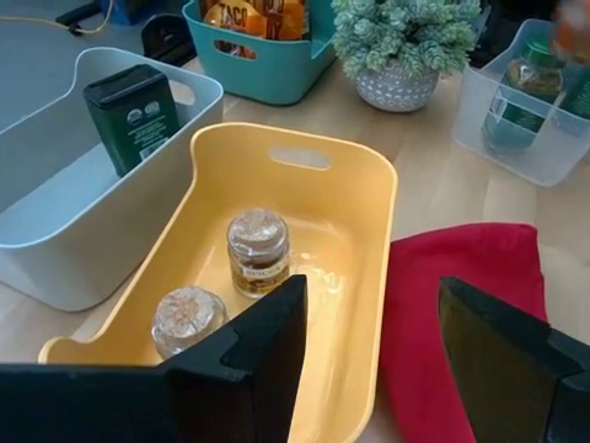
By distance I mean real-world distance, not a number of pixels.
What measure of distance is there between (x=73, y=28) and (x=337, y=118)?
2642mm

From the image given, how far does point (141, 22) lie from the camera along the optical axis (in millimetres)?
2631

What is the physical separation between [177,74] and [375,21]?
19.2 cm

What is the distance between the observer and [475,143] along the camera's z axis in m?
0.40

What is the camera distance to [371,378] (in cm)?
16.7

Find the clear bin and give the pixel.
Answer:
(542, 103)

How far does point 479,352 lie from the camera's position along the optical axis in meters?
0.08

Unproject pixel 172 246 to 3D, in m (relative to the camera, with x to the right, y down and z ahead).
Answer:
(-0.079, 0.016, 0.266)

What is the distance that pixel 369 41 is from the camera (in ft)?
1.24

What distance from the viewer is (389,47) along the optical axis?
0.37 m

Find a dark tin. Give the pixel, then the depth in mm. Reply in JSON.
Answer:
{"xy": [133, 113], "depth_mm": 315}

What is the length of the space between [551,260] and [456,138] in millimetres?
165

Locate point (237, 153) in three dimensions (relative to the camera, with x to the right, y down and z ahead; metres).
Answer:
(-0.041, -0.050, 0.299)

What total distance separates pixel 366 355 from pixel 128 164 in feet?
0.83

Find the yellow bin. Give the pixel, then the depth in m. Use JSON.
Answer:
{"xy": [346, 209], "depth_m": 0.308}

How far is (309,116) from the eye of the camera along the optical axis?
43.9 centimetres

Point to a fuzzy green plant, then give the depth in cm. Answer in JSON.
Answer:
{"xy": [406, 38], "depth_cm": 37.9}

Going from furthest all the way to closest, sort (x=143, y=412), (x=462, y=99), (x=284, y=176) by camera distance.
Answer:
(x=462, y=99)
(x=284, y=176)
(x=143, y=412)

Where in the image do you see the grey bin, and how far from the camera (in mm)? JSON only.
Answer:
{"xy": [39, 209], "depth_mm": 334}

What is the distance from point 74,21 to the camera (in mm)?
2541

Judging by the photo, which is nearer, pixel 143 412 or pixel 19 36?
pixel 143 412

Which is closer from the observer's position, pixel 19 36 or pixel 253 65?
pixel 253 65
